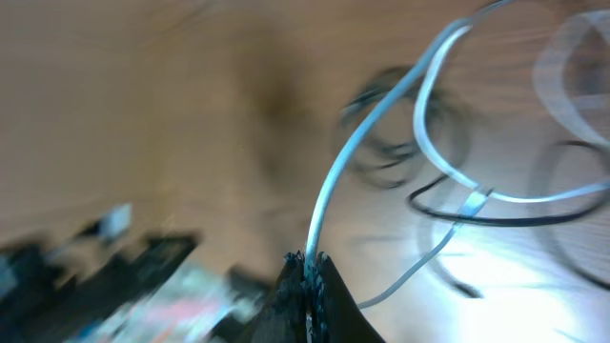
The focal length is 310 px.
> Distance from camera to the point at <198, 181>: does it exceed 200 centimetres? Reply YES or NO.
NO
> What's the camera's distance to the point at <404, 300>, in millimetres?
Its depth is about 472 millimetres.
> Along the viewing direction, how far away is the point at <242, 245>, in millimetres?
Around 741 millimetres.
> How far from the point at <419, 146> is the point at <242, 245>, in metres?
0.490 metres or so.
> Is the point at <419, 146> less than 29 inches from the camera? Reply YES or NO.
YES
